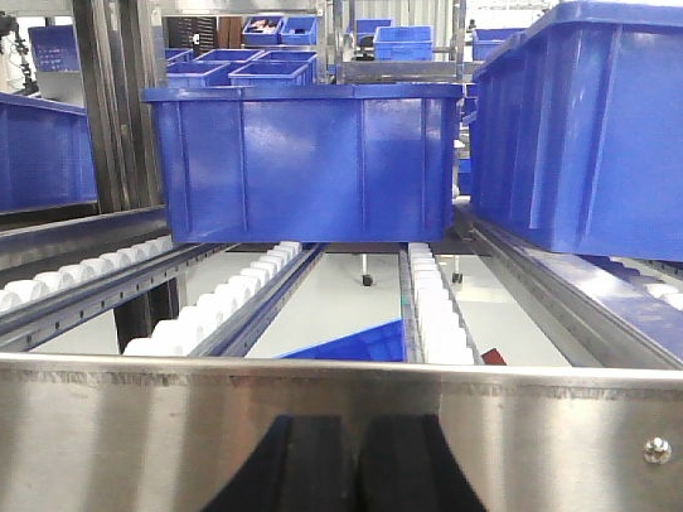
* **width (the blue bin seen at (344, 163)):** 16 centimetres
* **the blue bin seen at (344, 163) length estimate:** 32 centimetres
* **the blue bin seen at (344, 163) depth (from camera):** 65 centimetres
